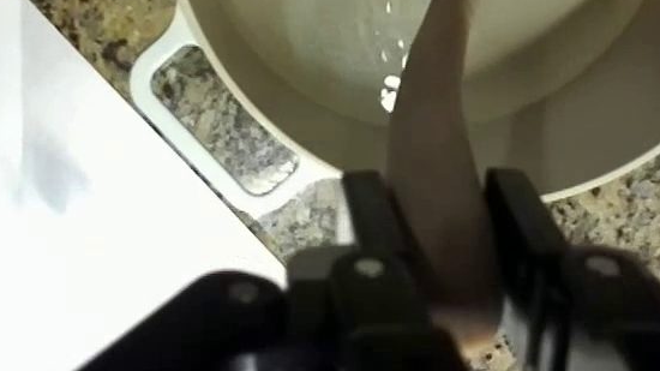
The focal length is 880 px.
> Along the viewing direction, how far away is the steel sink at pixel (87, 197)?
about 59.1 cm
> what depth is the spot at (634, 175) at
about 47.8 cm
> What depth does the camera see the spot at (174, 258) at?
about 61.6 cm
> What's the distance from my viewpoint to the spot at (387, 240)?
about 14.1 cm
